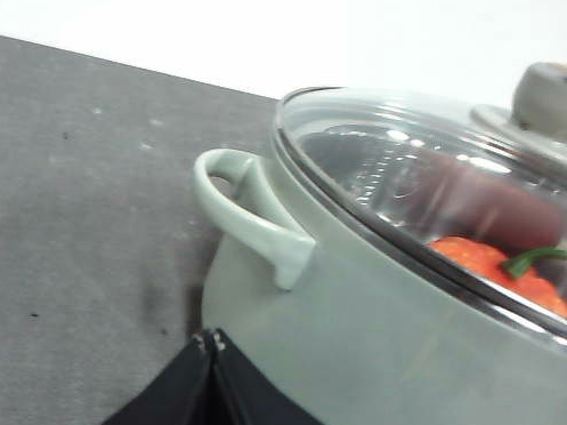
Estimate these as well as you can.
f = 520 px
sideways move to the orange-red pumpkin at column 486, row 263 (inches; use signs: + is right)	5.5
lateral move to align with the steamer at column 373, row 333 (inches; positive means right)	2.2
forward distance from the jaw tips along the gripper's pointing direction to the steamer at column 373, row 333 (inches)	1.6
fingers to the orange-red pumpkin at column 486, row 263 forward along the gripper's axis (inches)	5.0
